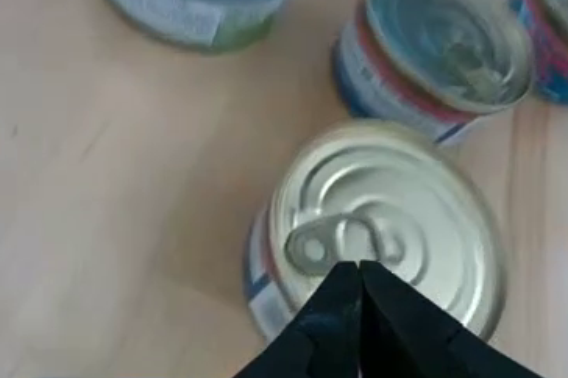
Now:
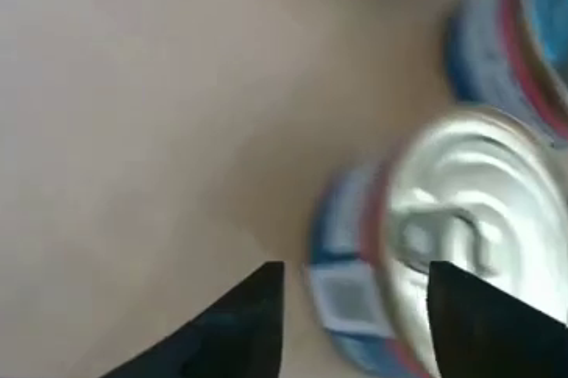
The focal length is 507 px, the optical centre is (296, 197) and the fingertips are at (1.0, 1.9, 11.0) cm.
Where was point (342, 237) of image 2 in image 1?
[258, 267]
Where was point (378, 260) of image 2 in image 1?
[277, 277]
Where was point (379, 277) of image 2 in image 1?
[281, 289]
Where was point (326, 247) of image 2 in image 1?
[254, 278]
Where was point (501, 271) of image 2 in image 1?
[404, 255]
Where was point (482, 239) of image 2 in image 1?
[378, 232]
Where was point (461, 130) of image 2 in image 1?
[333, 148]
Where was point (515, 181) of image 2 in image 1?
[402, 174]
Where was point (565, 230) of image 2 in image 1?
[463, 202]
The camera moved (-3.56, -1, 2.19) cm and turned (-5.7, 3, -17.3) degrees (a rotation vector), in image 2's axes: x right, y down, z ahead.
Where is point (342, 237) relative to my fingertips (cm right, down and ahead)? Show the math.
Match in image 1: (258, 267)
Lens distortion: small
Corrected for the turn = (258, 267) rotated by (5.7, -3, 17.3) degrees = (220, 199)
Disparity in x = 220 − 342 = -122 px
Pixels from centre = 220 − 296 = -76 px
Depth = (focal length × move right − pixels from centre × move ahead) / disparity = (507 × (-3.56) − (-76) × 2.19) / (-122) = (-1804.92 − (-166.44)) / (-122) = -1638.48 / (-122) = 13.4 cm
Right of the camera = (x − centre x) × depth / focal length = (342 − 296) × 13.4 / 507 = 1.2 cm
Down from the camera = (y − centre y) × depth / focal length = (237 − 197) × 13.4 / 507 = 1.1 cm
From the fingertips = (right, down, depth) − fingertips = (1.2, 1.1, 13.4) − (1.0, 1.9, 11.0) = (0.2, -0.8, 2.4) cm
Between the fingers? no
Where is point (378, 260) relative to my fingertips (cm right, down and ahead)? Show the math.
Match in image 1: (277, 277)
Lens distortion: small
Corrected for the turn = (277, 277) rotated by (5.7, -3, 17.3) degrees = (236, 214)
Disparity in x = 236 − 378 = -142 px
Pixels from centre = 236 − 296 = -60 px
Depth = (focal length × move right − pixels from centre × move ahead) / disparity = (507 × (-3.56) − (-60) × 2.19) / (-142) = (-1804.92 − (-131.4)) / (-142) = -1673.52 / (-142) = 11.8 cm
Right of the camera = (x − centre x) × depth / focal length = (378 − 296) × 11.8 / 507 = 1.9 cm
Down from the camera = (y − centre y) × depth / focal length = (260 − 197) × 11.8 / 507 = 1.5 cm
From the fingertips = (right, down, depth) − fingertips = (1.9, 1.5, 11.8) − (1.0, 1.9, 11.0) = (0.9, -0.4, 0.8) cm
Between the fingers? maybe
